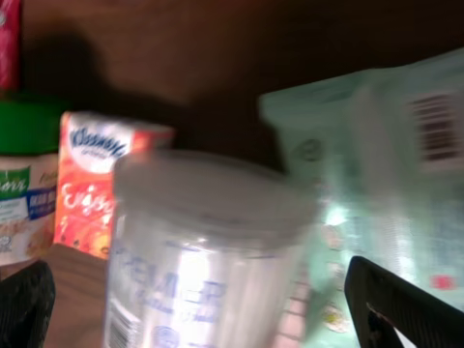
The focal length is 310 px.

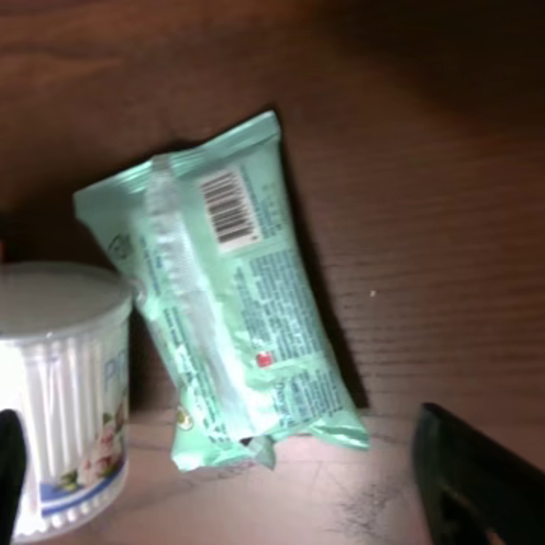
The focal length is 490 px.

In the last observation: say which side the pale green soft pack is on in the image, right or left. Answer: left
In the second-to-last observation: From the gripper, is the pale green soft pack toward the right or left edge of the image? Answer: right
